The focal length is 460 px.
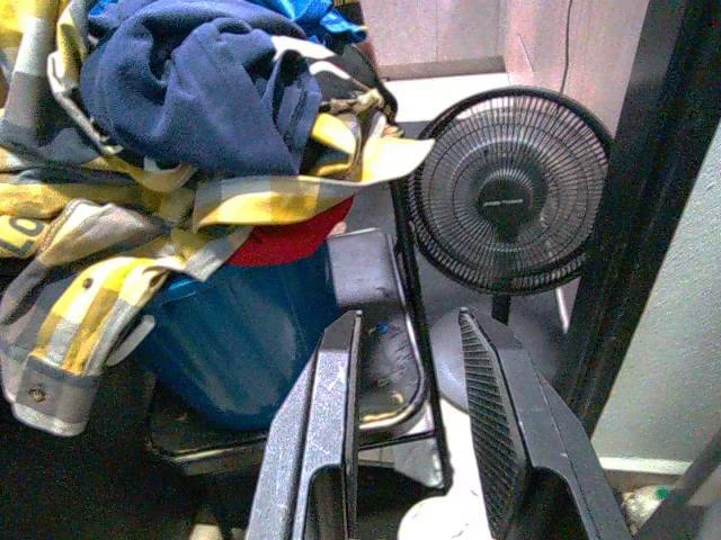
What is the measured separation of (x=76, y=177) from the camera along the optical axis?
0.342 metres

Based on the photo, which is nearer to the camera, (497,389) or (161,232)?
(497,389)

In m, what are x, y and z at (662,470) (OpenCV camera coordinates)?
(0.497, 0.338, 0.744)

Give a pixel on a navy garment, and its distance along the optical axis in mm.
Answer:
(193, 91), 277 mm

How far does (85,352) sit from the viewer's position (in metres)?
0.334

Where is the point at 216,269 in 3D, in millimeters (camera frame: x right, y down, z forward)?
(-110, 3, 351)

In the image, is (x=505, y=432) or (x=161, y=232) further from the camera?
(x=161, y=232)

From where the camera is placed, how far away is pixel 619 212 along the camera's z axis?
52.0cm

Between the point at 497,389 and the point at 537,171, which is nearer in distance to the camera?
the point at 497,389

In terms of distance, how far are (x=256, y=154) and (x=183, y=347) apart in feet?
0.751

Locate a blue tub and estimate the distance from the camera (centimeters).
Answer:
(248, 333), 46.9 centimeters

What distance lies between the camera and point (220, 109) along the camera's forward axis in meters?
0.281

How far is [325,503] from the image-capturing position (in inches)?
2.83

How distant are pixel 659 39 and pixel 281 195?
0.370m

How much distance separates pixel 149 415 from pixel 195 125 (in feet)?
1.627

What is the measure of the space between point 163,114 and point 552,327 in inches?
37.23

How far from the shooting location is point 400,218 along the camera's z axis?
2.080ft

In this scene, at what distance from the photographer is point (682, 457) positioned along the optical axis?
725 mm

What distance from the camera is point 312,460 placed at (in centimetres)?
7.0
